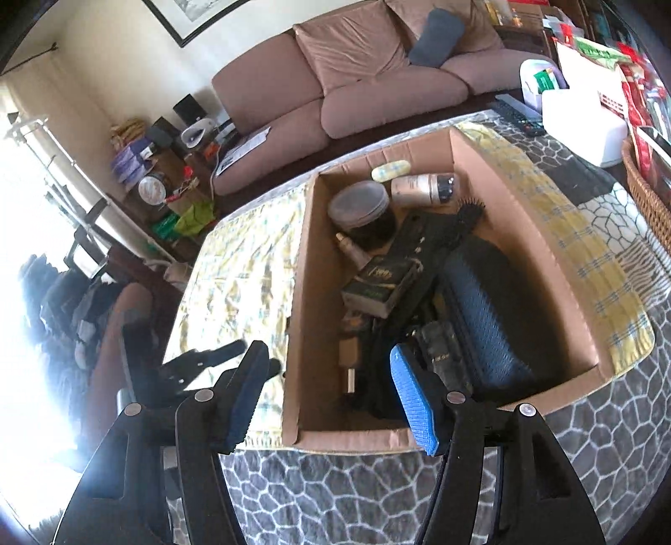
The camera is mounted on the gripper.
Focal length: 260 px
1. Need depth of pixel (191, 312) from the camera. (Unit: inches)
18.9
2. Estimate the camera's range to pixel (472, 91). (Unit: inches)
28.2
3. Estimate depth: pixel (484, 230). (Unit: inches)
10.8
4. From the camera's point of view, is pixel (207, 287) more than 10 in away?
yes
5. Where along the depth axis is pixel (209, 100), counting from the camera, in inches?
52.8
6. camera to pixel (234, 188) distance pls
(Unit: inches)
42.8
